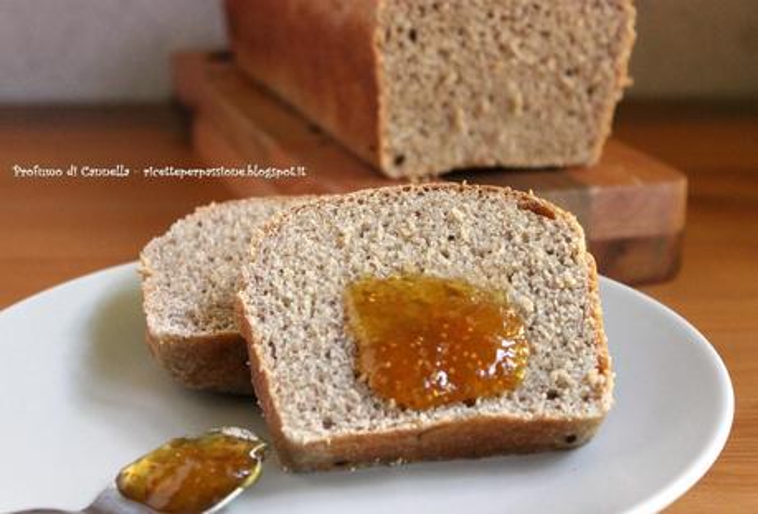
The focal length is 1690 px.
Tell me the width of the sliced rye bread @ (443, 250) in the real world.
Answer:
It measures about 103mm.
The orange jam @ (435, 339) less wide than 29mm?
Answer:
No
